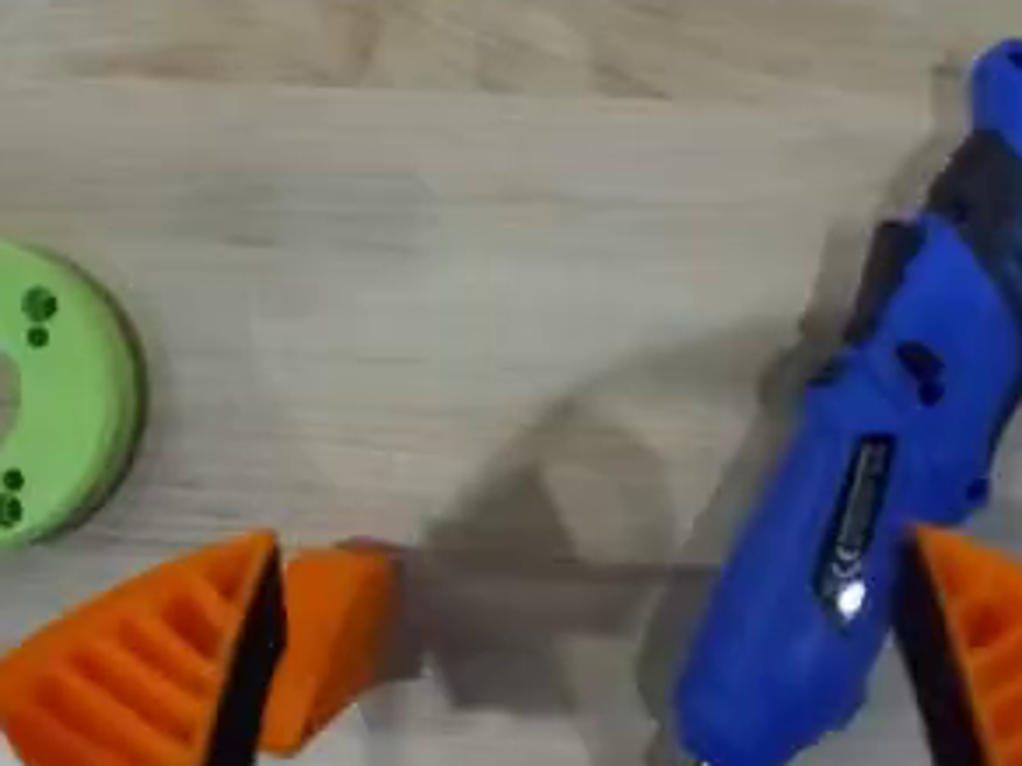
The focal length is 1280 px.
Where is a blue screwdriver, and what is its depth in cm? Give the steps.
Position in the image: (978, 271)
Edge pixels: (801, 418), (982, 502)
Apparent span = √((982 - 801)² + (502 - 418)²) = 200 px
True span ≈ 5.1 cm
Depth = focal length · true span / apparent span = 1280 · 5.1 / 200 = 32.6 cm
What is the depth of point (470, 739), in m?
0.37
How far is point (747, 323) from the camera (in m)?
0.36
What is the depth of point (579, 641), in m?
0.36
